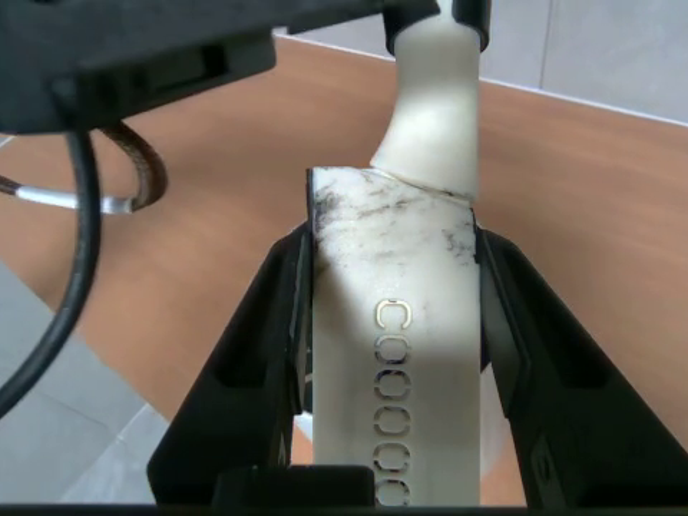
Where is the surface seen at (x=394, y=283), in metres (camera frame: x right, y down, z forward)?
(0.013, 0.006, 0.116)

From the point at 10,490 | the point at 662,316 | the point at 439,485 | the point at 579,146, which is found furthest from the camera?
the point at 10,490

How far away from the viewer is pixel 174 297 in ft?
1.87

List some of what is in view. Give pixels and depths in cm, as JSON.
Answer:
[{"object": "white knife", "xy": [397, 287], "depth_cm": 11.6}]

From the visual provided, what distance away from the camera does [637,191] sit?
20.09 inches

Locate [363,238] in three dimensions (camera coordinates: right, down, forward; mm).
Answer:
(5, -5, 118)

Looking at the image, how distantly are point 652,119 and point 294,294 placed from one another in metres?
0.64

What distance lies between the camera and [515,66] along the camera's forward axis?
25.29 inches

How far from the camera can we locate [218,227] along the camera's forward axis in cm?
63.0

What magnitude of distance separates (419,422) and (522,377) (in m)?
0.04

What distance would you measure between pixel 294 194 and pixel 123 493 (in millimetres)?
1076

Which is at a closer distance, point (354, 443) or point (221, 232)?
point (354, 443)

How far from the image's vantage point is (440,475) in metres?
0.12

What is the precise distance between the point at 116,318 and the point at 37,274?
180 millimetres

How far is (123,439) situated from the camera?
52.98 inches

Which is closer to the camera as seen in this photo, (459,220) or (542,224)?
(459,220)

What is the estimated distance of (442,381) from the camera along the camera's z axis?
0.12 metres

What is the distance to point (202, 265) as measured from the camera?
23.34 inches
